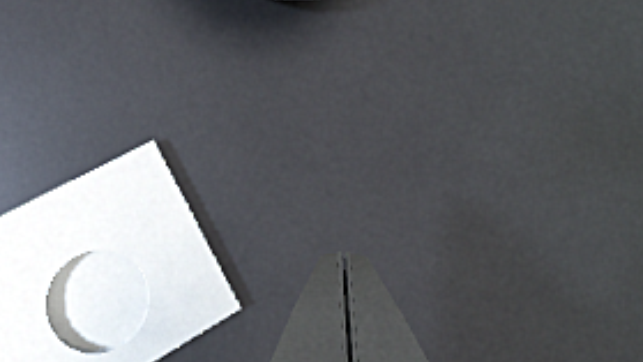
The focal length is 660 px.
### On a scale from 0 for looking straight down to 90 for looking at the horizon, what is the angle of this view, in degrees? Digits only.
19

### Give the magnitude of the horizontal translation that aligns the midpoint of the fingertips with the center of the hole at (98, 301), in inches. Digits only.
2

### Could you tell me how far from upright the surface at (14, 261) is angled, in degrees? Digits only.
90

